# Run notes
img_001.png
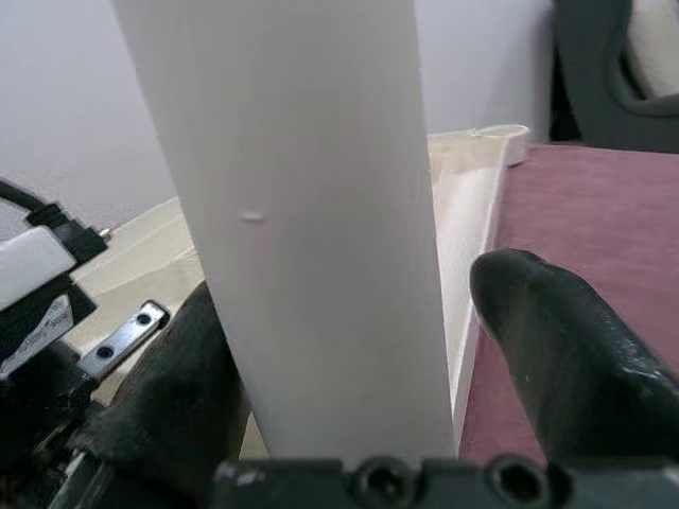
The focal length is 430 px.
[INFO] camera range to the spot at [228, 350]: 6.9 cm
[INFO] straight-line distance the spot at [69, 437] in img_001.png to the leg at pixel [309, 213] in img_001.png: 13.6 cm
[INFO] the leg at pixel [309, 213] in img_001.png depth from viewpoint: 5.9 cm
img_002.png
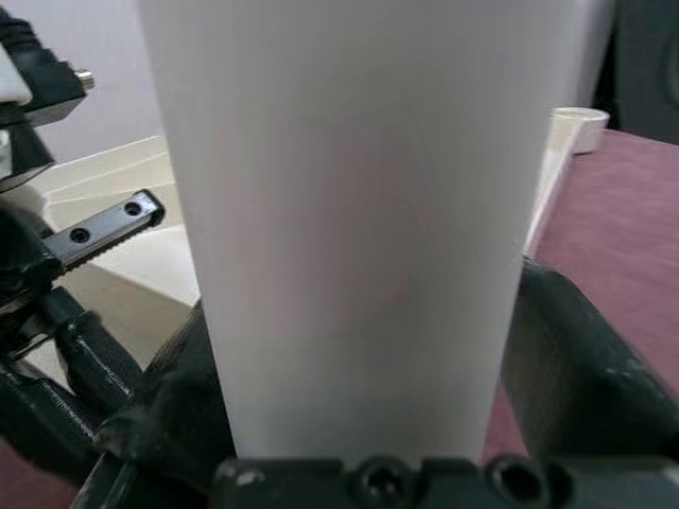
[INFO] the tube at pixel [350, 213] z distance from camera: 5.3 cm
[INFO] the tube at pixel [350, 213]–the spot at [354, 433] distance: 3.3 cm
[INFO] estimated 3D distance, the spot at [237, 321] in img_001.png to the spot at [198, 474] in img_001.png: 2.2 cm
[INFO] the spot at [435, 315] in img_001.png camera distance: 6.9 cm
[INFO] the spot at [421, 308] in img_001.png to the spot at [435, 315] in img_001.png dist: 0.4 cm
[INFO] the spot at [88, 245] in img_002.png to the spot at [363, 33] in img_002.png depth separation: 9.9 cm
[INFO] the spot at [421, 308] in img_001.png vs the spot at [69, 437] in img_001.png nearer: The spot at [421, 308] in img_001.png
